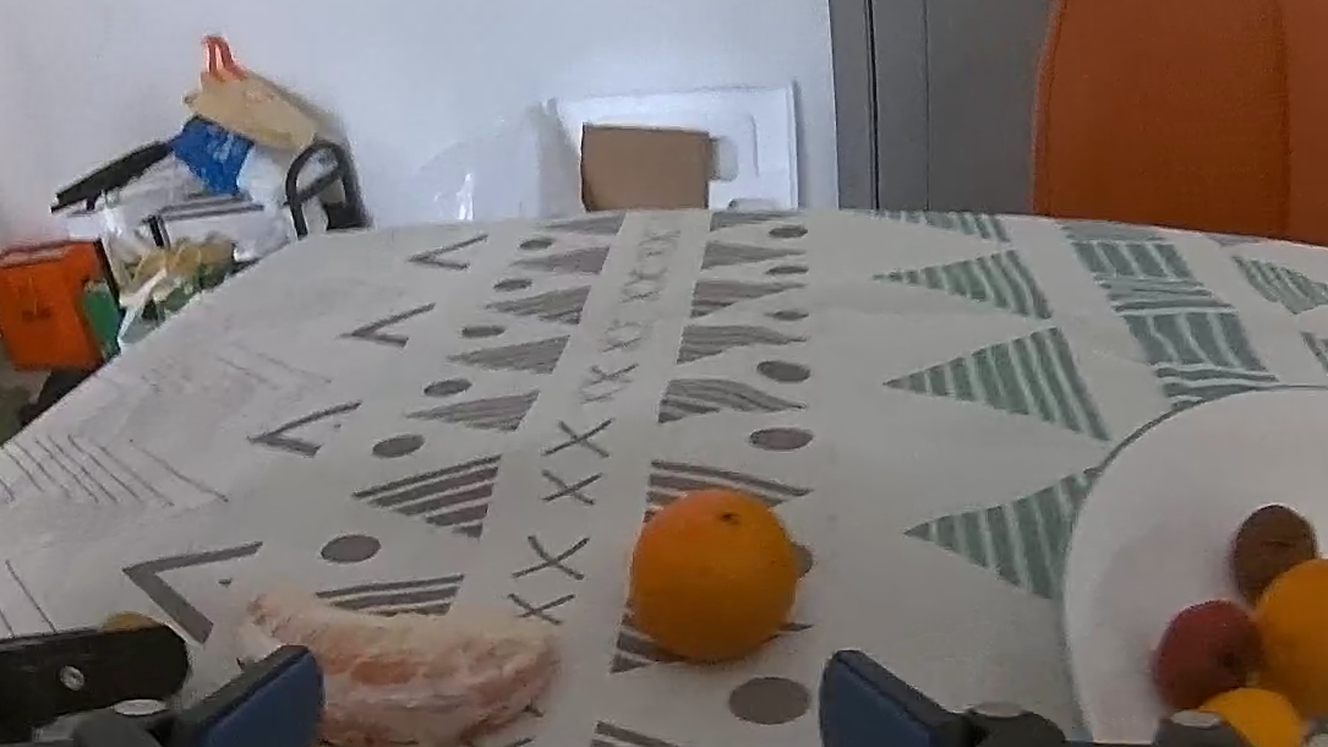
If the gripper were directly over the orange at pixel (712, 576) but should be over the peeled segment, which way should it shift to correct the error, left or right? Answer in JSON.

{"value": "left"}

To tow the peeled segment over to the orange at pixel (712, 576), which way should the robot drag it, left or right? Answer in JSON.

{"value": "right"}

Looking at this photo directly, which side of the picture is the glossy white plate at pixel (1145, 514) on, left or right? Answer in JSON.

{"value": "right"}

